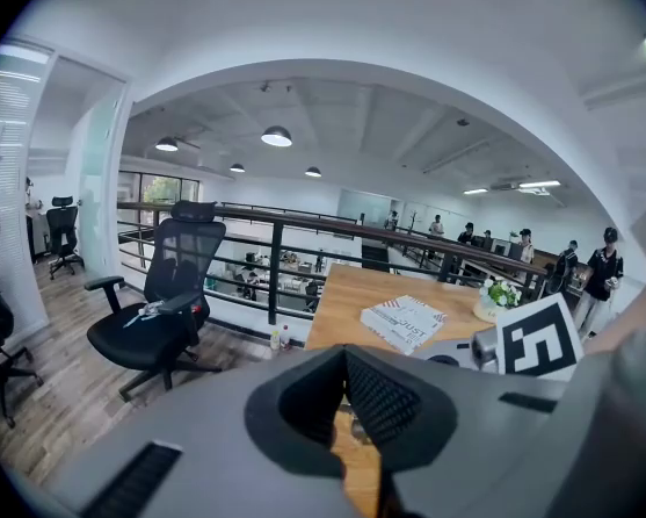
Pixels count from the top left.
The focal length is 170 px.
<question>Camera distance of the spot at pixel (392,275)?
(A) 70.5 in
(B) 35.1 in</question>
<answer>B</answer>
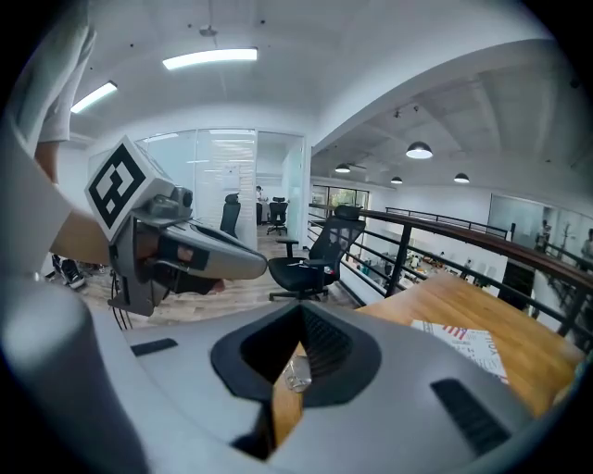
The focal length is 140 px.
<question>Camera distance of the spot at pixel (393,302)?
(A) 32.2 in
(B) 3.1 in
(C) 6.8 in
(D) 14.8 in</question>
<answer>D</answer>
